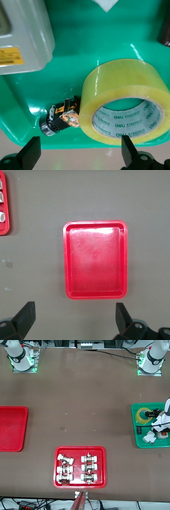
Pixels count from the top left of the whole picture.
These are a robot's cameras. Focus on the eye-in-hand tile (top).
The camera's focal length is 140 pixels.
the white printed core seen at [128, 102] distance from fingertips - 3.5 in.
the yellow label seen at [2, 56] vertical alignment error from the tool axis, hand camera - 3.5 in up.
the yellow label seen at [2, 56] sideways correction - 2.2 in to the left.
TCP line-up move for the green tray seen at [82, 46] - 0.1 in to the right / 4.2 in up.
